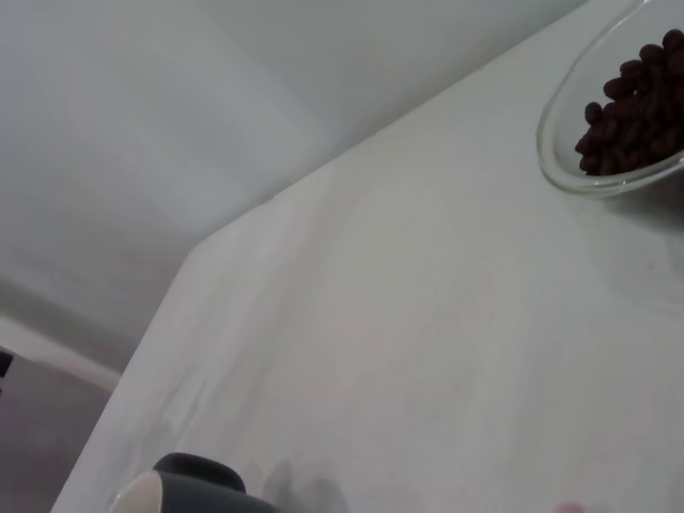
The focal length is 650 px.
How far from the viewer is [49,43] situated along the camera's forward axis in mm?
624

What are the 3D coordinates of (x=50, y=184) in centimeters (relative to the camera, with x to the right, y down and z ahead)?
(-38.5, -9.5, 84.3)

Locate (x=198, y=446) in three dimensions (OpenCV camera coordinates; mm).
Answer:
(-122, 152, 524)

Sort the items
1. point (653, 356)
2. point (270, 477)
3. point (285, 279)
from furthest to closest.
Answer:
1. point (285, 279)
2. point (270, 477)
3. point (653, 356)

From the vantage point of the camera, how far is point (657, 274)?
0.26 m

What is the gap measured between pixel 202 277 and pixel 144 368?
126 mm

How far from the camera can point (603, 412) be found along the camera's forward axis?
0.24 m

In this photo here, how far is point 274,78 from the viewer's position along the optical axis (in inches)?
23.36

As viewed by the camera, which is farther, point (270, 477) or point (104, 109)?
point (104, 109)

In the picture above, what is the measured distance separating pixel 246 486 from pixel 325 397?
0.272 feet

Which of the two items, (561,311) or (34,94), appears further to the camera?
(34,94)

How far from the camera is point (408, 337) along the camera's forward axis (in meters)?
0.37

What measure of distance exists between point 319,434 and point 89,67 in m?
0.45

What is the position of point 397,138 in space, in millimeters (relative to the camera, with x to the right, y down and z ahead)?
(40, -101, 545)

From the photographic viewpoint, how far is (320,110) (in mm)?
613

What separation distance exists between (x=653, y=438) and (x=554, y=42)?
11.41 inches

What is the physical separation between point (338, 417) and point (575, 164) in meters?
0.22

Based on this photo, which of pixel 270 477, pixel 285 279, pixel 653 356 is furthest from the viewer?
pixel 285 279

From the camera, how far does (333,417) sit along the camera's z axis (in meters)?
0.39

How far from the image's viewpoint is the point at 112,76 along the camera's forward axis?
0.64 meters

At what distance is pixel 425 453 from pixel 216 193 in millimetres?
535

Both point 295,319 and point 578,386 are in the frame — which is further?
point 295,319

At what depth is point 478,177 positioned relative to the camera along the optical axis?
0.41m
